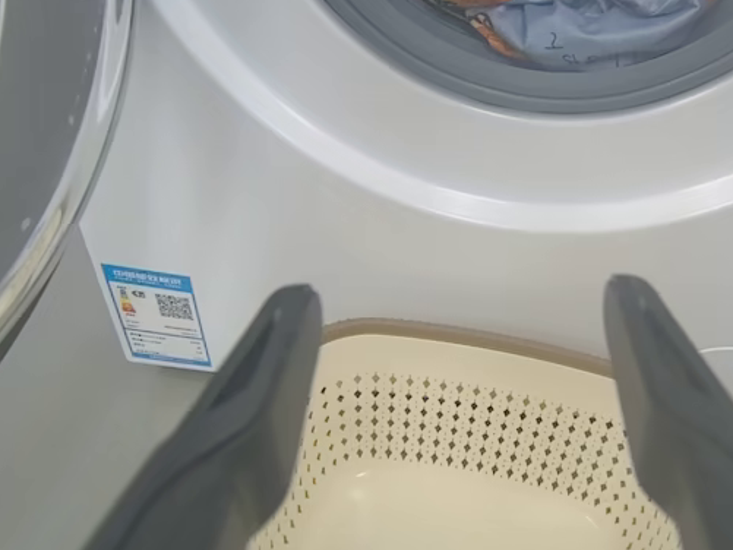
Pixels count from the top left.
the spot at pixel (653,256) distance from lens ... 0.470 m
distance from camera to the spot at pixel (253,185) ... 0.493 m
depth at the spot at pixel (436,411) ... 0.585 m
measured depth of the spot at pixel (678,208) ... 0.440 m
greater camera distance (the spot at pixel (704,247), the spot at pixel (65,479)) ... the spot at pixel (65,479)
